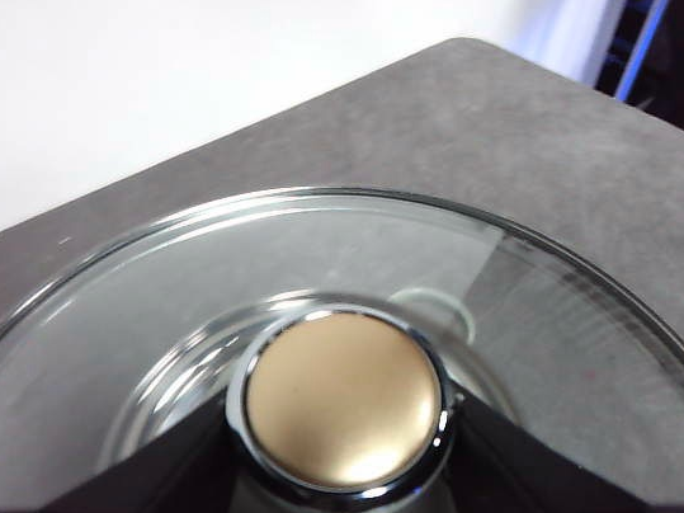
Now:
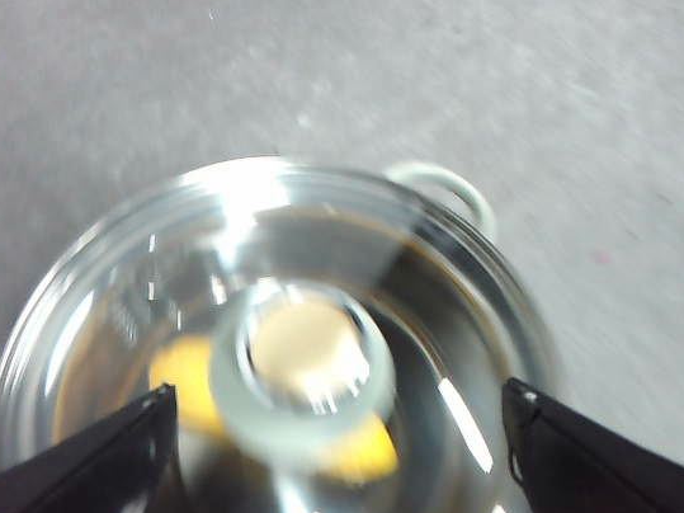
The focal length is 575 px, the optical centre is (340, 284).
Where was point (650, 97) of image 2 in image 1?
[617, 247]
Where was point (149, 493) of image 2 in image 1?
on the gripper
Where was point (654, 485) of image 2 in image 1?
on the gripper
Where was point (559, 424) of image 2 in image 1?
on the gripper
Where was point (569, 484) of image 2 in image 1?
on the gripper
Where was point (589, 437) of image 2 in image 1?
on the gripper
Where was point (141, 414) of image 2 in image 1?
on the gripper
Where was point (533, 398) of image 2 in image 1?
on the gripper
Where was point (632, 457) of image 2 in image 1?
on the gripper
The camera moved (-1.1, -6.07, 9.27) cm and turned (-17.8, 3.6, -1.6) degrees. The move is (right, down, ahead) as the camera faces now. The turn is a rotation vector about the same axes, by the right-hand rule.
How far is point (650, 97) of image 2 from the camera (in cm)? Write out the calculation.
Match in image 1: (617, 247)
Lens distortion: small
Without the rotation = (617, 247) rotated by (17.8, -3.6, 1.6) degrees = (594, 70)
Disparity in x = 594 − 650 = -56 px
Pixels from centre = 594 − 340 = 254 px
Depth = (focal length × move right − pixels from centre × move ahead) / disparity = (575 × (-1.1) − 254 × 9.27) / (-56) = (-632.5 − 2354.58) / (-56) = -2987.08 / (-56) = 53.3 cm
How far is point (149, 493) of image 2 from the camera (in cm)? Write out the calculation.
Match in image 1: it moves with the camera, so can't triangulate
Depth by eye ≈ 11.7 cm
